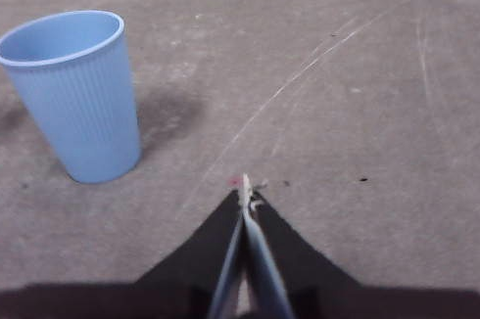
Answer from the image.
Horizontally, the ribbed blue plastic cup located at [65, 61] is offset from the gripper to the left.
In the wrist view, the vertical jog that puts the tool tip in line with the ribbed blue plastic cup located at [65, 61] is 0.9 cm up.
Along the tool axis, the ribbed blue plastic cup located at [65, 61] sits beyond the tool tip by 13.8 cm.
